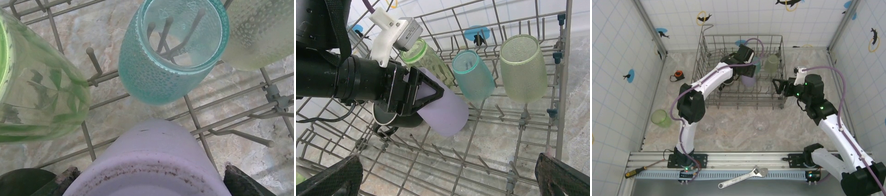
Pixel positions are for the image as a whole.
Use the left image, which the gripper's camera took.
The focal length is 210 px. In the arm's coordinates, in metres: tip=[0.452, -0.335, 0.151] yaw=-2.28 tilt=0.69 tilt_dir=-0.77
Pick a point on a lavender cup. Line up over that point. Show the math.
Lavender cup: at (150, 180)
Where the gripper would land: (152, 178)
Offset right in the image ~ -0.002 m
Offset up in the image ~ 0.002 m
Image right, in the arm's axes = (cos(yaw), sin(yaw)) = (cos(-2.28), sin(-2.28)) = (-0.651, -0.759)
Image up, in the arm's axes = (-sin(yaw), cos(yaw)) = (0.759, -0.651)
Move = offset right * image right + offset up * image up = -0.002 * (-0.651, -0.759) + 0.002 * (0.759, -0.651) = (0.003, 0.000) m
Goal = tip + move = (0.452, -0.335) + (0.003, 0.000) = (0.455, -0.335) m
Distance to move = sqrt(0.003**2 + 0.000**2) = 0.003 m
Already lined up (within 0.02 m)? 0.003 < 0.02, so yes
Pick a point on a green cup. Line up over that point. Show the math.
Green cup: at (29, 85)
Where the gripper would land: (152, 178)
Offset right in the image ~ -0.054 m
Offset up in the image ~ 0.040 m
Image right, in the arm's axes = (cos(yaw), sin(yaw)) = (cos(-2.28), sin(-2.28)) = (-0.651, -0.759)
Image up, in the arm's axes = (-sin(yaw), cos(yaw)) = (0.759, -0.651)
Move = offset right * image right + offset up * image up = -0.054 * (-0.651, -0.759) + 0.040 * (0.759, -0.651) = (0.066, 0.015) m
Goal = tip + move = (0.452, -0.335) + (0.066, 0.015) = (0.518, -0.320) m
Distance to move = sqrt(0.066**2 + 0.015**2) = 0.068 m
Already lined up (within 0.02 m)? 0.068 >= 0.02, so no
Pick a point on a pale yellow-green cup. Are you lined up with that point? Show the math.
Pale yellow-green cup: at (270, 23)
Where the gripper would land: (152, 178)
Offset right in the image ~ 0.085 m
Offset up in the image ~ 0.098 m
Image right, in the arm's axes = (cos(yaw), sin(yaw)) = (cos(-2.28), sin(-2.28)) = (-0.651, -0.759)
Image up, in the arm's axes = (-sin(yaw), cos(yaw)) = (0.759, -0.651)
Move = offset right * image right + offset up * image up = 0.085 * (-0.651, -0.759) + 0.098 * (0.759, -0.651) = (0.019, -0.128) m
Goal = tip + move = (0.452, -0.335) + (0.019, -0.128) = (0.471, -0.463) m
Distance to move = sqrt(0.019**2 + (-0.128)**2) = 0.129 m
Lined up (within 0.02 m)? 0.129 >= 0.02, so no
